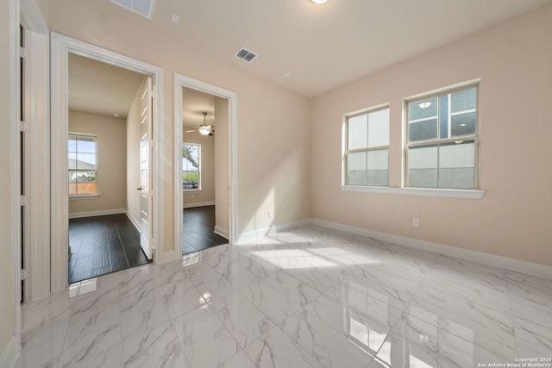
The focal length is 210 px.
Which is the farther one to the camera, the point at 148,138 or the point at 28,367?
the point at 148,138

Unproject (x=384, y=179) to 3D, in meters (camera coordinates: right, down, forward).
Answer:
(1.93, -0.08, 3.71)

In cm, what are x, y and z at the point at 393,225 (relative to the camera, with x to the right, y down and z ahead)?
(198, 70, 351)

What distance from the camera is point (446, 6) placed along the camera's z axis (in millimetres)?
2264

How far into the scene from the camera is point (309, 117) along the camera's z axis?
481cm

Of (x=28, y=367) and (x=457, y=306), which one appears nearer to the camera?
(x=28, y=367)

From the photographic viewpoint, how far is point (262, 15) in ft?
7.98

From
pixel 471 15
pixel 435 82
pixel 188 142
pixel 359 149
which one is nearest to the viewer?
pixel 471 15

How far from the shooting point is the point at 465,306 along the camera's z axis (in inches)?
71.8

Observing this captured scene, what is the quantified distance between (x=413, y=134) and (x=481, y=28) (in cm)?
142

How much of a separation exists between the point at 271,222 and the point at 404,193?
2368mm

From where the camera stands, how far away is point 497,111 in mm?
2580

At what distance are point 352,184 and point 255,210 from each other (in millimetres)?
2019

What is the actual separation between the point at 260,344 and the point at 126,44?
3345 millimetres

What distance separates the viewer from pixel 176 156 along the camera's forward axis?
2824 millimetres

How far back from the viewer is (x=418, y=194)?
127 inches

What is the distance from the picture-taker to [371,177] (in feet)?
12.8

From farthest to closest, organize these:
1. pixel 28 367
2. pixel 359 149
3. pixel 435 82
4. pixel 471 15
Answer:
pixel 359 149 > pixel 435 82 > pixel 471 15 > pixel 28 367

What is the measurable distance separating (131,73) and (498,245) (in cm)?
612

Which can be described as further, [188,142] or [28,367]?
[188,142]

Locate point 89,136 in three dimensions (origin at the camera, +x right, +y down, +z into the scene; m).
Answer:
(-5.54, -1.41, 6.18)

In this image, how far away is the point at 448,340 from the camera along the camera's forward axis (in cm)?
144

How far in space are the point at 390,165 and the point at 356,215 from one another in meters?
1.09
